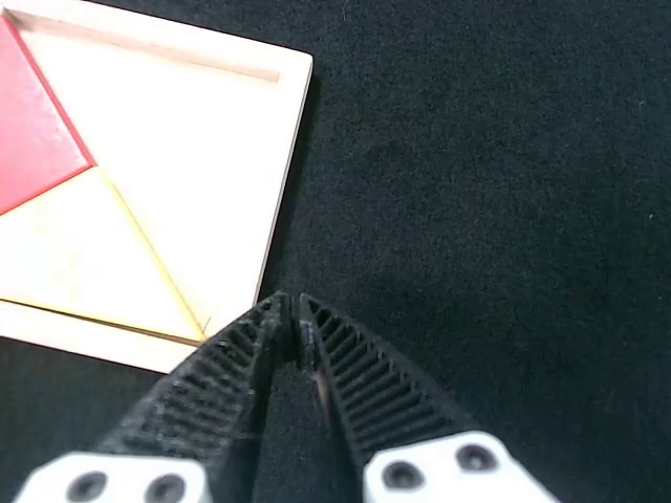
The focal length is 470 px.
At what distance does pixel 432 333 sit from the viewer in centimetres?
16.6

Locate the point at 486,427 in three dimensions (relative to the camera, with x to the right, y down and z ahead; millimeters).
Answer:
(53, 61, 161)

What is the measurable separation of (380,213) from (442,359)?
0.184 feet

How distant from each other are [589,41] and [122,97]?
18.6 cm

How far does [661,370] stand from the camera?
0.168m

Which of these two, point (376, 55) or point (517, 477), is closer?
point (517, 477)

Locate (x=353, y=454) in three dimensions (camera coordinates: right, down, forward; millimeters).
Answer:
(4, 36, 81)

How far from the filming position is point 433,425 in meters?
0.087

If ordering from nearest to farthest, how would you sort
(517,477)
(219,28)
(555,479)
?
(517,477), (555,479), (219,28)

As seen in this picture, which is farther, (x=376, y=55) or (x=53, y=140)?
(x=376, y=55)

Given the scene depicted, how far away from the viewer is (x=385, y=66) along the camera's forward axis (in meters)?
0.187

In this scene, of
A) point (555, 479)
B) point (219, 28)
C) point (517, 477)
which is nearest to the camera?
point (517, 477)

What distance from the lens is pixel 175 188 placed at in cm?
16.9

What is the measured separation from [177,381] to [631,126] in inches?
7.52

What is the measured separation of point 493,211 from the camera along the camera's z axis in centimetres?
17.7

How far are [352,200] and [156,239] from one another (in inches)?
2.77

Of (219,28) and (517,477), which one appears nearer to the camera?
(517,477)

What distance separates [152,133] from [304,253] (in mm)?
70

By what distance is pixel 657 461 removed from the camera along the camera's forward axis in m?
0.161

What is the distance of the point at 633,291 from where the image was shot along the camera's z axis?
0.174m

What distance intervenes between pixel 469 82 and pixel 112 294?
153 millimetres

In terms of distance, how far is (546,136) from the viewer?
18.5 cm

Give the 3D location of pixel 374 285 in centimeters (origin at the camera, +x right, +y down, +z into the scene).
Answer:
(1.6, 1.5, 16.8)
